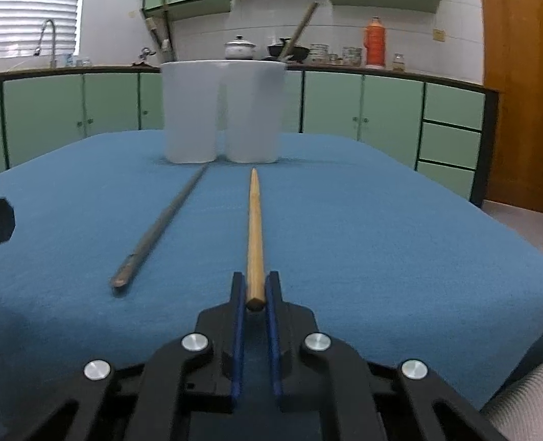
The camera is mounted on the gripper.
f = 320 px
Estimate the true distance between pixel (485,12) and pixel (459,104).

about 992 mm

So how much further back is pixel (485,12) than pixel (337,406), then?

about 1444 mm

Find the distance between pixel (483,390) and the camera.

about 95 mm

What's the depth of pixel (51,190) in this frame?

about 254 mm

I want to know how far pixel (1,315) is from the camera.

about 100 mm

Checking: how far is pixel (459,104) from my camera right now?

about 1443 mm

